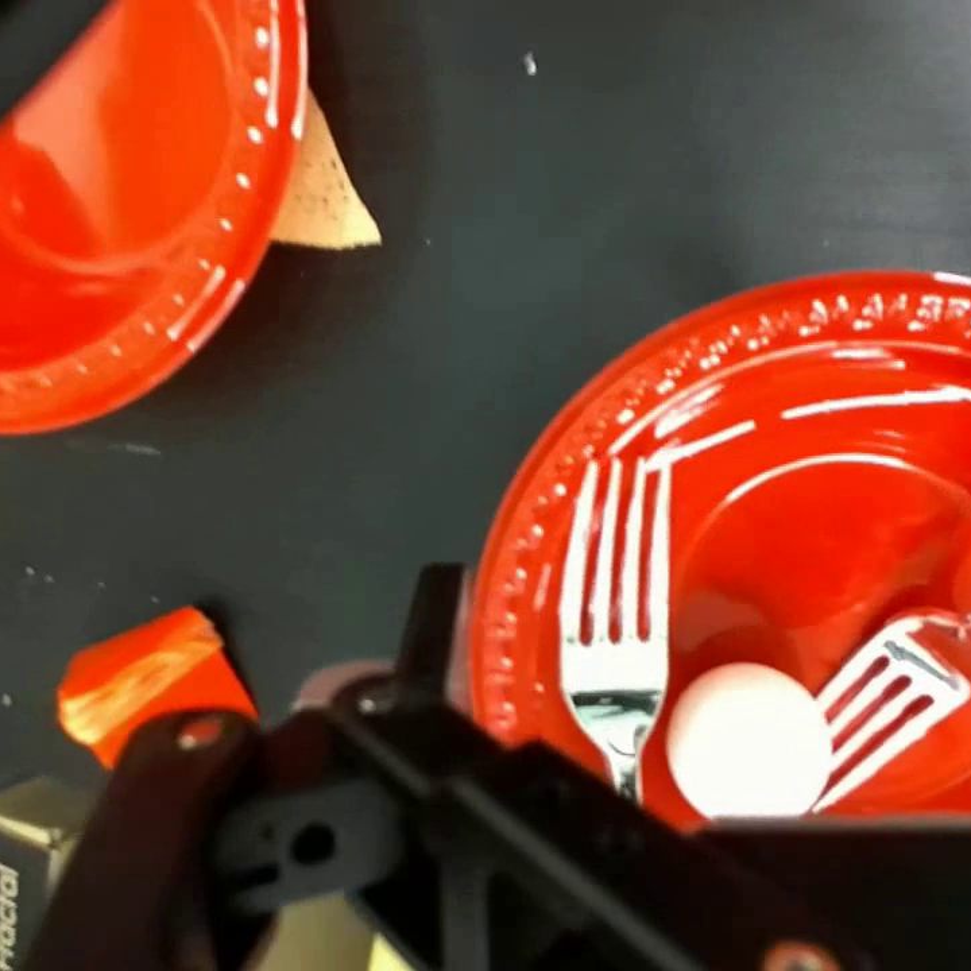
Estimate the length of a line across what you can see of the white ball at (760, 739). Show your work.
Real size ≈ 3.9 cm
Edges: (668, 742), (828, 738)
Size in the image = sqrt((828 - 668)^2 + (742 - 738)^2) = 160 px
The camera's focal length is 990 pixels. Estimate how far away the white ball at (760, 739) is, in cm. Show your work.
Depth = focal length * real size / size in the image = 990 * 3.9 / 160 = 24.1 cm
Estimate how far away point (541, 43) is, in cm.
25.7
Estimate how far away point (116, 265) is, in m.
0.29
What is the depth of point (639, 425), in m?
0.21
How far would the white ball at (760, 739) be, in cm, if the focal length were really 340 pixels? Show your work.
Depth = focal length * real size / size in the image = 340 * 3.9 / 160 = 8.3 cm
